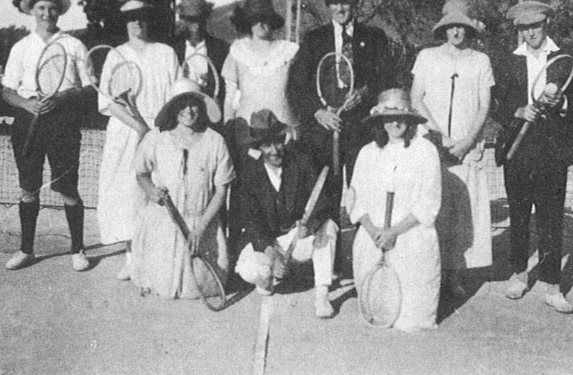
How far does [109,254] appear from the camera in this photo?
560 cm

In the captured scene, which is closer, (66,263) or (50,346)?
(50,346)

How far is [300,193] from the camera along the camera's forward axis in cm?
469

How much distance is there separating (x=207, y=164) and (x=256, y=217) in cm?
50

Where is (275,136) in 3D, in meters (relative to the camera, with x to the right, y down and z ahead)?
(-0.07, -0.34, 4.60)

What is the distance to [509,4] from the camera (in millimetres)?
6317

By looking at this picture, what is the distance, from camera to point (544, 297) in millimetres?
4917

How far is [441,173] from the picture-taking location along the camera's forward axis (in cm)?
480

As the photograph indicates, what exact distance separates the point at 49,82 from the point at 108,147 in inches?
24.8

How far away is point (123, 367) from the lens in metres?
3.94

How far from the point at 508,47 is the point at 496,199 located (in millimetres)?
2989

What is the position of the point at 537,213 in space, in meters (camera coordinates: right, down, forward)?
(1.79, 0.19, 4.85)

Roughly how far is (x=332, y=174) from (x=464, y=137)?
975 mm

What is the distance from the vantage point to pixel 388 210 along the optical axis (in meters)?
4.38

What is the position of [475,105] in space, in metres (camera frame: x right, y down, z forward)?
(1.32, -0.57, 4.77)

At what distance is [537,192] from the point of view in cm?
478

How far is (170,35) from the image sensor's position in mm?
5352

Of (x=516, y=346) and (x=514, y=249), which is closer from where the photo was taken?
(x=516, y=346)

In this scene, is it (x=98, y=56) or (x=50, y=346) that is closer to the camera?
(x=50, y=346)

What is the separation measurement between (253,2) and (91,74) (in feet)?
4.31

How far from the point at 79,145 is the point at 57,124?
0.25 meters
